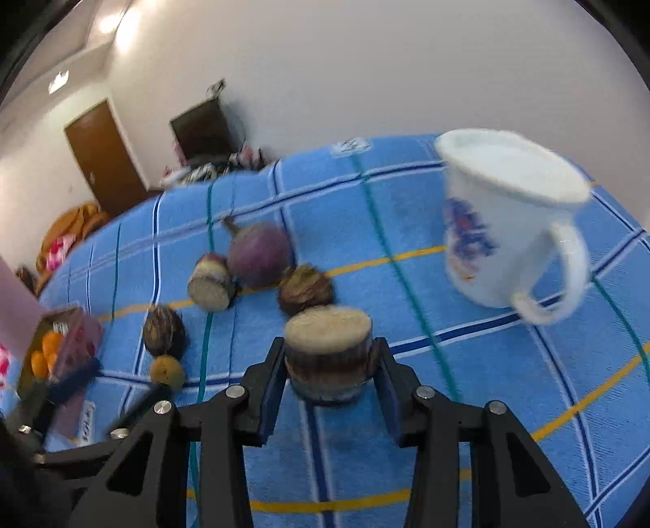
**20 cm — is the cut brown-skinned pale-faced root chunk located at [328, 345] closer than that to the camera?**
yes

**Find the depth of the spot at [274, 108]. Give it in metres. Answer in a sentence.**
The spot at [274, 108] appears at a camera distance of 1.173 m.

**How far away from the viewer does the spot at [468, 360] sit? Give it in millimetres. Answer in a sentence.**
The spot at [468, 360] lies at roughly 123 mm from the camera.

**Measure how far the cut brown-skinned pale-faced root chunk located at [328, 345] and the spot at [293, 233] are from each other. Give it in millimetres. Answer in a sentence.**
The vector from the cut brown-skinned pale-faced root chunk located at [328, 345] to the spot at [293, 233] has a length of 144 mm.

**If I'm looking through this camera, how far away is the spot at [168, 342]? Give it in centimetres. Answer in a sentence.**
From the viewpoint of this photo, the spot at [168, 342] is 15.5 cm away.

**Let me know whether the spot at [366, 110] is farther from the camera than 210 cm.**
no

